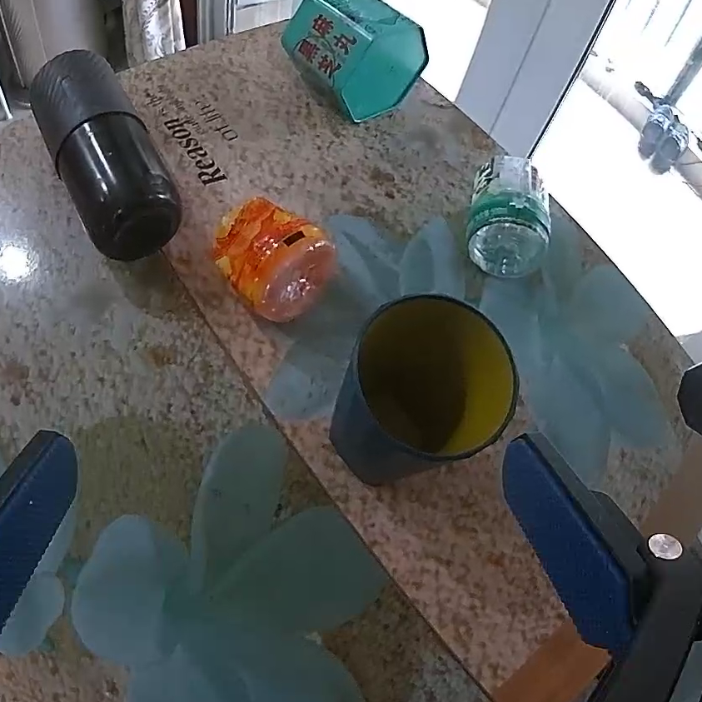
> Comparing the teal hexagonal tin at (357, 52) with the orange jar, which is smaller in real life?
The orange jar
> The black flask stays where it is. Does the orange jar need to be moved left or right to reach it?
Left
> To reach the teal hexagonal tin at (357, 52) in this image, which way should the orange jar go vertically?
Up
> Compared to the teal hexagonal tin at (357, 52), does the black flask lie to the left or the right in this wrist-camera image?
Left
